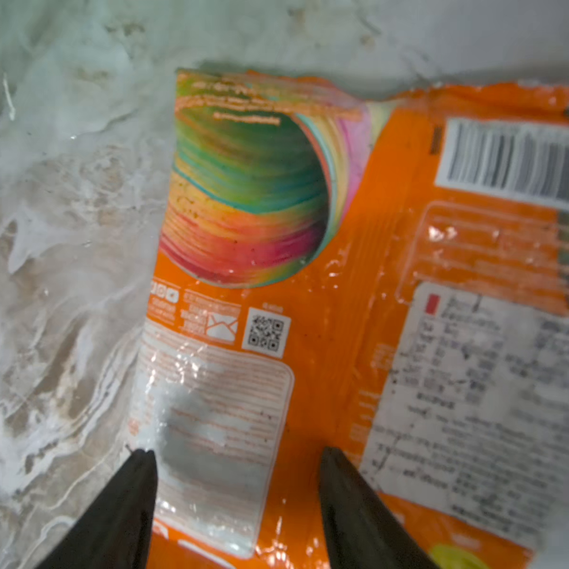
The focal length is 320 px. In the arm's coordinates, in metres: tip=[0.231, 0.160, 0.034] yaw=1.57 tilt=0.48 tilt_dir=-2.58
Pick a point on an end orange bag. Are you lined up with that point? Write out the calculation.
End orange bag: at (413, 257)
Spot straight below the gripper: (240, 465)
Offset right in the picture ≈ 0.045 m
Offset up in the picture ≈ 0.058 m
Picture right, in the arm's axes = (cos(yaw), sin(yaw)) = (cos(1.57), sin(1.57)) = (0.001, 1.000)
Picture up, in the arm's axes = (-sin(yaw), cos(yaw)) = (-1.000, 0.001)
Move = offset right · picture right + offset up · picture up = 0.045 · (0.001, 1.000) + 0.058 · (-1.000, 0.001) = (-0.058, 0.045) m
Goal = tip + move = (0.231, 0.160) + (-0.058, 0.045) = (0.173, 0.205) m
Length of the move = √((-0.058)² + 0.045²) = 0.073 m
Lined up (within 0.02 m)? 0.073 ≥ 0.02, so no
